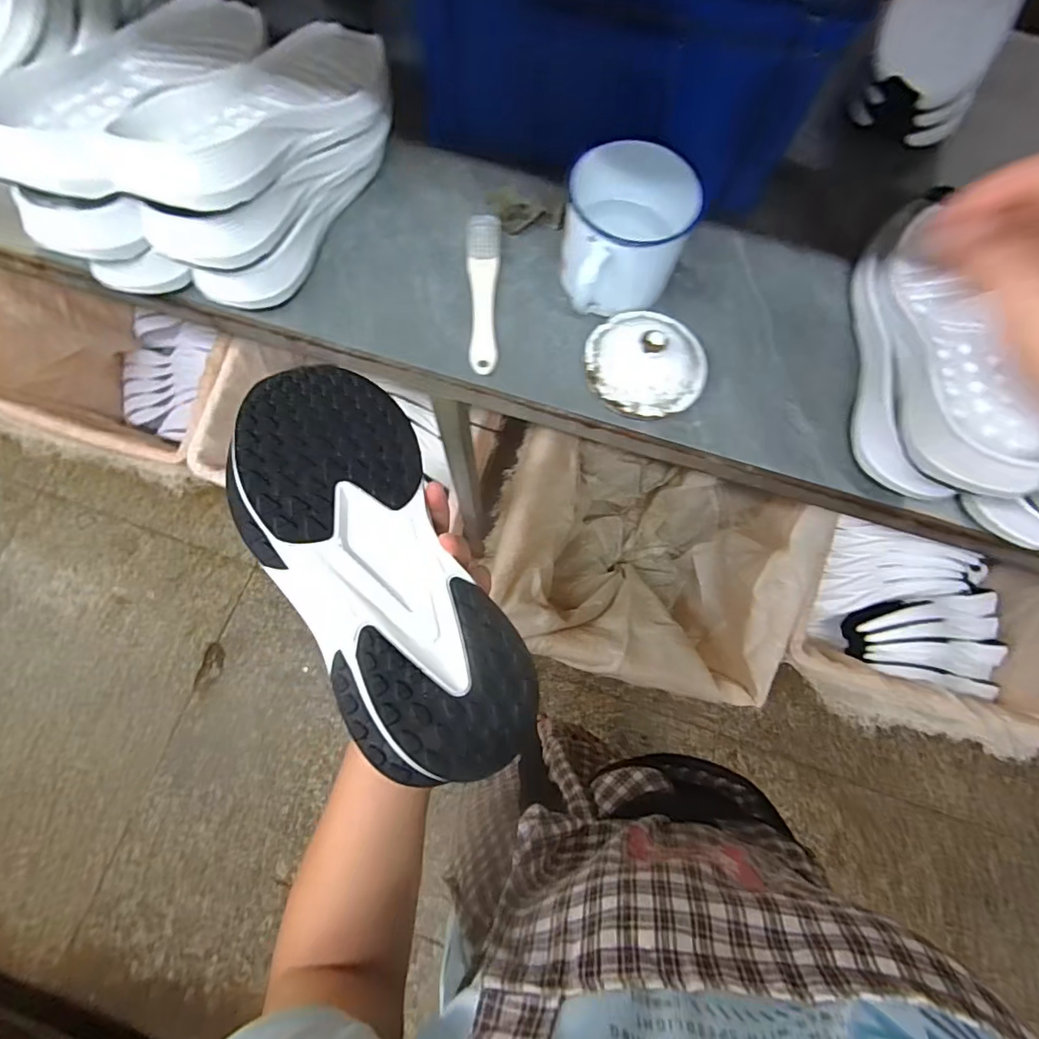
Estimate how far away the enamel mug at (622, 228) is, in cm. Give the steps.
Edges: (630, 139), (630, 311)
Actual size across the line of sight ≈ 14.3 cm
Size in the image = 311 − 139 = 172 px
Focal length ≈ 530 px
Depth = focal length × actual size ÷ size in the image = 530 × 14.3 ÷ 172 = 44.1 cm
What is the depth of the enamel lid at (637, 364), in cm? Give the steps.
Edges: (583, 364), (708, 364)
Actual size across the line of sight ≈ 10.5 cm
Size in the image = 708 − 583 = 125 px
Depth = focal length × actual size ÷ size in the image = 530 × 10.5 ÷ 125 = 44.5 cm
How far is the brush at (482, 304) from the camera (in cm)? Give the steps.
Edges: (484, 214), (480, 376)
Actual size across the line of sight ≈ 14.6 cm
Size in the image = √((484 − 480)² + (376 − 214)²) = 162 px
Depth = focal length × actual size ÷ size in the image = 530 × 14.6 ÷ 162 = 47.8 cm
